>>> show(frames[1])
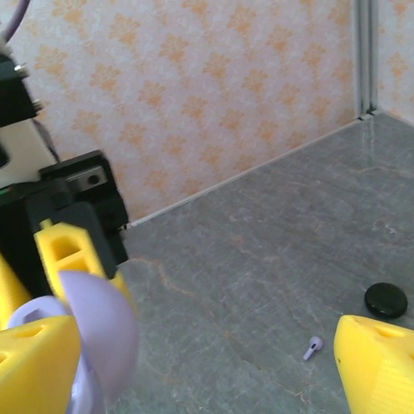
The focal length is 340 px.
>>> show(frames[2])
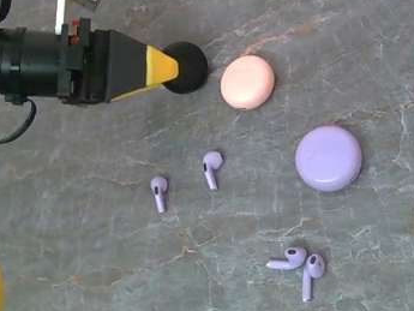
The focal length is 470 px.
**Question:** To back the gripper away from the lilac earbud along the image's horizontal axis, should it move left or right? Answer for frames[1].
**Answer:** Left

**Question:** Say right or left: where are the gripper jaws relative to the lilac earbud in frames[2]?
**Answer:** Left

